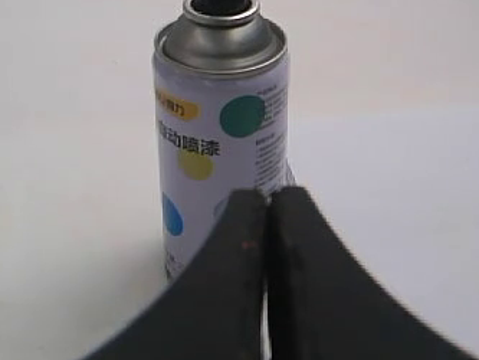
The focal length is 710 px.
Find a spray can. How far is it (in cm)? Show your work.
Position in the image: (222, 68)
Edge pixels: (157, 122), (286, 115)
Apparent size = √((286 − 157)² + (122 − 115)²) = 129 px
Real size ≈ 5.5 cm
Depth = focal length × real size ÷ apparent size = 710 × 5.5 ÷ 129 = 30.3 cm
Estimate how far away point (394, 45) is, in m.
0.568
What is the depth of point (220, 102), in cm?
28.3
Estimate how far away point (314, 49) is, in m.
0.563
